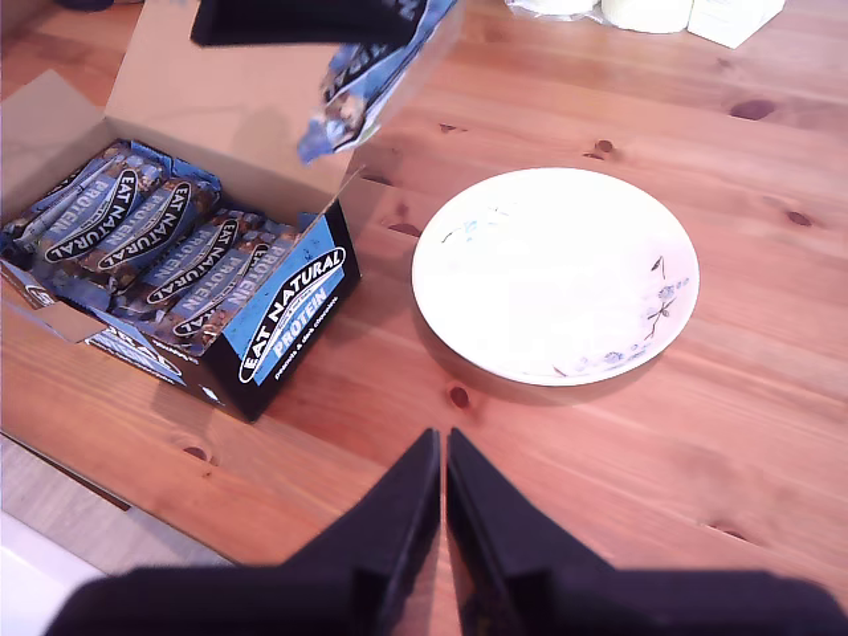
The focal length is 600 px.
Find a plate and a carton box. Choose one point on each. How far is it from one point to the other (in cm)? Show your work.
Plate: at (554, 274), depth ≈ 45.5 cm
Carton box: at (228, 111), depth ≈ 43.1 cm
Offset across the image ≈ 26.5 cm
Depth offset = 45.5 − 43.1 = 2.4 cm
Total distance = √(offset across the image² + depth offset²) = √(26.5² + 2.4²) = 26.6 cm
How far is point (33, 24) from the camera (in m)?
0.779
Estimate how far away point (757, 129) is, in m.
0.535
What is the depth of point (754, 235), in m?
0.467
